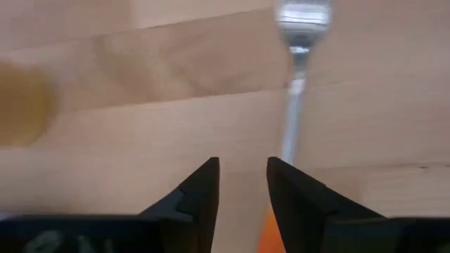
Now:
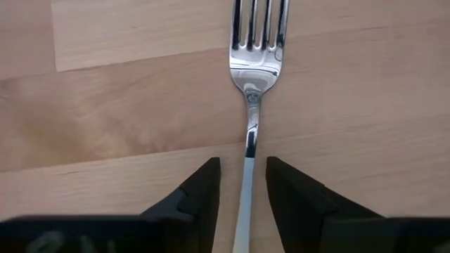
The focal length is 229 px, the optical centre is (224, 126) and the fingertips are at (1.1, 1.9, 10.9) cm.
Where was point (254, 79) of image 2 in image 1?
[301, 32]
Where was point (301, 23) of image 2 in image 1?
out of view
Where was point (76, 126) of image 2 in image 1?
[148, 72]
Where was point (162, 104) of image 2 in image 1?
[218, 56]
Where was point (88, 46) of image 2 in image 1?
[161, 7]
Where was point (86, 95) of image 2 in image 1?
[158, 48]
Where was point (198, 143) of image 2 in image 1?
[246, 89]
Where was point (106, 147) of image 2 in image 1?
[170, 89]
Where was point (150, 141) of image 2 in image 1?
[206, 86]
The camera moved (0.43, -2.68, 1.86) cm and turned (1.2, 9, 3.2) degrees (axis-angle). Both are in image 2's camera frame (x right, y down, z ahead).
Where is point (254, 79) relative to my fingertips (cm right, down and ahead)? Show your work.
In image 1: (301, 32)
Lens distortion: small
Without the rotation = (301, 32) rotated by (-1.2, -9, -3.2) degrees = (257, 38)
Shift in y = 38 − 79 = -41 px
Pixels from centre = 38 − 126 = -88 px
Depth = (focal length × move down − pixels from centre × move ahead) ÷ shift = (229 × (-2.68) − (-88) × 1.86) ÷ (-41) = (-613.72 − (-163.68)) ÷ (-41) = -450.04 ÷ (-41) = 11.0 cm
Right of the camera = (x − centre x) × depth ÷ focal length = (254 − 224) × 11.0 ÷ 229 = 1.4 cm
Down from the camera = (y − centre y) × depth ÷ focal length = (79 − 126) × 11.0 ÷ 229 = -2.3 cm
Offset = (right, down, depth) − fingertips = (1.4, -2.3, 11.0) − (1.1, 1.9, 10.9) = (0.3, -4.2, 0.1) cm
Between the fingers? no
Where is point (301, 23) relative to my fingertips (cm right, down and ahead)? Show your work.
In image 1: out of view, so can't triangulate
Depth by eye ≈ 11.1 cm
Right of the camera = (x − centre x) × depth ÷ focal length = (301 − 224) × 11.1 ÷ 229 = 3.7 cm
Down from the camera = (y − centre y) × depth ÷ focal length = (23 − 126) × 11.1 ÷ 229 = -5.0 cm
Offset = (right, down, depth) − fingertips = (3.7, -5.0, 11.1) − (1.1, 1.9, 10.9) = (2.6, -6.9, 0.2) cm
Between the fingers? no
